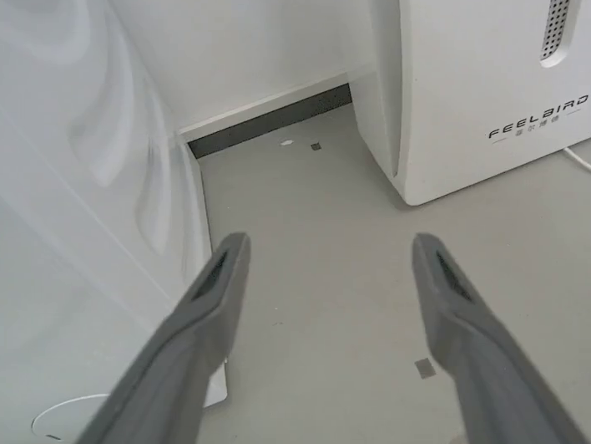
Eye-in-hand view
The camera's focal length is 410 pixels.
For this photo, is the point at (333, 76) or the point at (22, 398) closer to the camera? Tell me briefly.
Should be the point at (22, 398).
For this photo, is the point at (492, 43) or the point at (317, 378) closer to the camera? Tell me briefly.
Should be the point at (492, 43).
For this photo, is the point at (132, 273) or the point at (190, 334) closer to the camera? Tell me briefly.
Should be the point at (190, 334).
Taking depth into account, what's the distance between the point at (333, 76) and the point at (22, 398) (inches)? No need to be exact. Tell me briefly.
Somewhere around 27 inches.
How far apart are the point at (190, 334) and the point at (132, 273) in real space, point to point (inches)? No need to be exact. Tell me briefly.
roughly 11 inches
